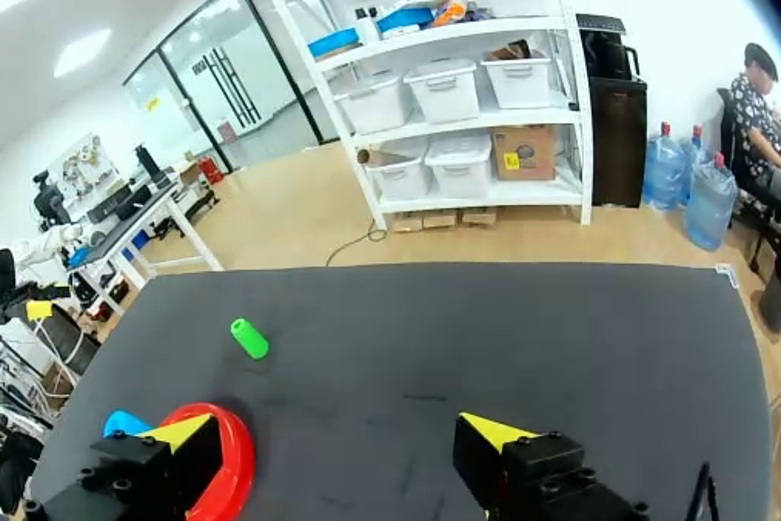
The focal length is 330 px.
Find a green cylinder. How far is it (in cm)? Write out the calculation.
Location: (245, 332)
Edge pixels: (235, 320), (263, 355)
Apparent span = √((263 − 235)² + (355 − 320)²) = 45 px
True span ≈ 5.7 cm
Distance = focal length × true span / apparent span = 330 × 5.7 / 45 = 41.8 cm
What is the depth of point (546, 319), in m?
0.289
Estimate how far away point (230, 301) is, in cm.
52.6
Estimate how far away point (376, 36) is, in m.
0.988
